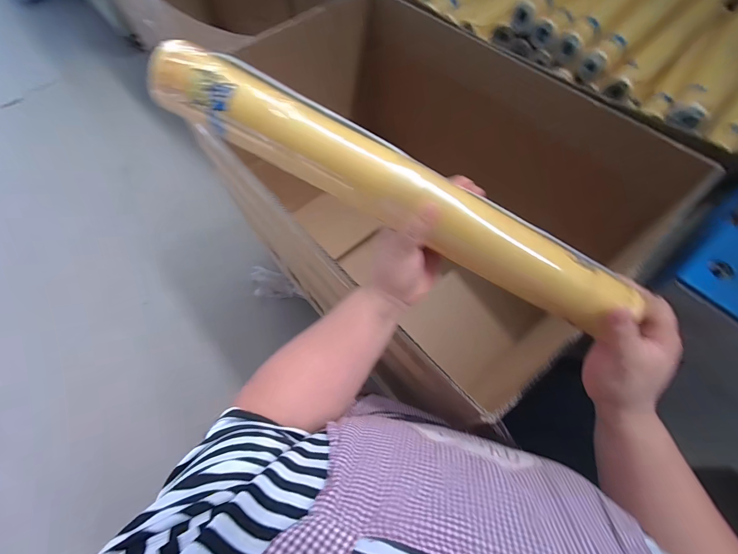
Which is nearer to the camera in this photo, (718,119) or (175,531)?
(175,531)

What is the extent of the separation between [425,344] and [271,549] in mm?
981

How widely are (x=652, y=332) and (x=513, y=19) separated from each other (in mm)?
859

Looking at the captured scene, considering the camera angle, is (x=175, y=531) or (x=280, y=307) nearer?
(x=175, y=531)

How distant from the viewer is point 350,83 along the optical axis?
1083 millimetres

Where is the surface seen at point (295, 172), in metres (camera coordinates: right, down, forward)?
(-0.073, -0.103, 0.319)

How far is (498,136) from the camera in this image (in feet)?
3.150

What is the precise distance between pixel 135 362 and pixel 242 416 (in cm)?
178.5

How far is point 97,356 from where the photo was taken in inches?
62.64

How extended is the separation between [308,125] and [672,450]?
18.40 inches

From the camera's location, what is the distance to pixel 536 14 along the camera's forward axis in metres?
0.774

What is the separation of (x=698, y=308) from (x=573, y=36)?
65.4 cm

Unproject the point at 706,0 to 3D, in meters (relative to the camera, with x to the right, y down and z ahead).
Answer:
(0.858, -0.702, 0.821)

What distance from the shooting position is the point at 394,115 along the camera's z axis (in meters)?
1.115

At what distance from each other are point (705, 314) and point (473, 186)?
393 mm

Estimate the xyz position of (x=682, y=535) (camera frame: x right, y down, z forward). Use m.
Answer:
(0.281, 0.231, 0.290)

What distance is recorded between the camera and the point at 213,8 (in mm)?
2060

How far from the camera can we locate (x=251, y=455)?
0.836 ft

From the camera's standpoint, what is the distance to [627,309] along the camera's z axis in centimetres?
30.2

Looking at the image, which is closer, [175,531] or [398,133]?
[175,531]

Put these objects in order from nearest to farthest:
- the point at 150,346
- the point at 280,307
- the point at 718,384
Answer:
the point at 718,384
the point at 280,307
the point at 150,346

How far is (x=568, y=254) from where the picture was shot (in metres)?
0.313

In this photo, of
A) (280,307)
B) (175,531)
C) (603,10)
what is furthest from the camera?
(280,307)
